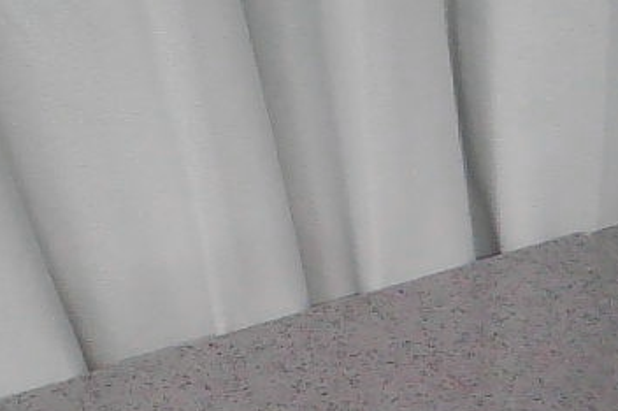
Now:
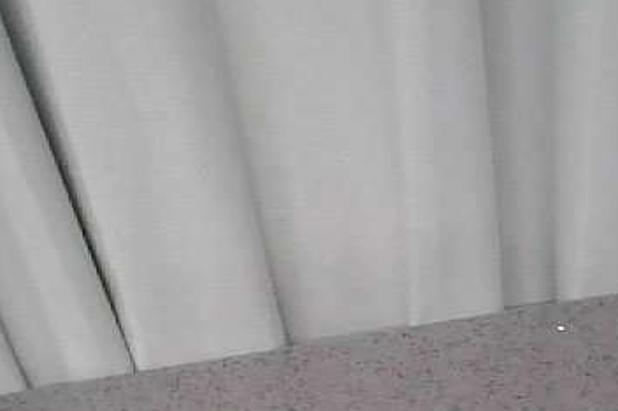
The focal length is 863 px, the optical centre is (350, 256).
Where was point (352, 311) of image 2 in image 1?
[155, 328]
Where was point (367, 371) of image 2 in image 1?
[173, 387]
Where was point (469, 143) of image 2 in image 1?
[249, 147]
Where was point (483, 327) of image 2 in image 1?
[290, 328]
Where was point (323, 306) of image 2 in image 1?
[125, 326]
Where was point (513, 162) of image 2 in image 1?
[299, 162]
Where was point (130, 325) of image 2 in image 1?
out of view
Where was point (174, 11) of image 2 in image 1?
out of view
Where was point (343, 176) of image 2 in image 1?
[126, 191]
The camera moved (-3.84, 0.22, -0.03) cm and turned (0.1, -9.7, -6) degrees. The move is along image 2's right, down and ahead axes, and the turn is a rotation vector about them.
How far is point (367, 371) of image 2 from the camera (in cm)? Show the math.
Same point in image 1: (173, 387)
Lens distortion: small
With the camera's turn undone = (173, 387) rotated by (-0.1, 9.7, 6) degrees = (309, 374)
Disparity in x = 309 − 367 = -58 px
Pixels from centre = 309 − 350 = -41 px
Depth = (focal length × move right − pixels from centre × move ahead) / disparity = (863 × (-3.84) − (-41) × (-0.03)) / (-58) = (-3313.92 − 1.23) / (-58) = -3315.15 / (-58) = 57.2 cm
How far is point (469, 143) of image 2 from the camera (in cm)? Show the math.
Same point in image 1: (249, 147)
Lens distortion: small
With the camera's turn undone = (249, 147) rotated by (-0.1, 9.7, 6) degrees = (407, 147)
Disparity in x = 407 − 469 = -62 px
Pixels from centre = 407 − 350 = 57 px
Depth = (focal length × move right − pixels from centre × move ahead) / disparity = (863 × (-3.84) − 57 × (-0.03)) / (-62) = (-3313.92 − (-1.71)) / (-62) = -3312.21 / (-62) = 53.4 cm
